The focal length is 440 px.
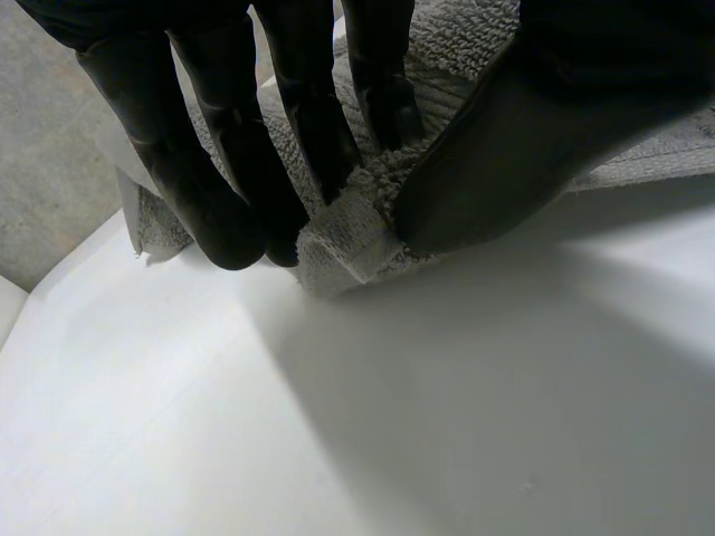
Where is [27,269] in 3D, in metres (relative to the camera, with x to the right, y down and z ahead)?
(-0.463, -0.003, 0.607)

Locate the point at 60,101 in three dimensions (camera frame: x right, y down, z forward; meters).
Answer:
(-0.385, -0.221, 0.562)

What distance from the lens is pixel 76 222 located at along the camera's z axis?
61.5 centimetres

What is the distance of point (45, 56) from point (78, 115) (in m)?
0.073

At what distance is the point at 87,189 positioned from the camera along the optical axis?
60.8 centimetres

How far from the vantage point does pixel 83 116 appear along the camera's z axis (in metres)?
0.577

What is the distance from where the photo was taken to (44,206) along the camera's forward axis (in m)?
0.592

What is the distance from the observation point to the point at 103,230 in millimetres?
601

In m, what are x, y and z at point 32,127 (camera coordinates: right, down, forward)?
(-0.419, -0.185, 0.559)

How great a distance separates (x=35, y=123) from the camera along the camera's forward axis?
55.8 cm

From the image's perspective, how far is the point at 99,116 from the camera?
1.920ft

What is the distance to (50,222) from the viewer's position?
0.602m

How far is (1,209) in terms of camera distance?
0.573 m
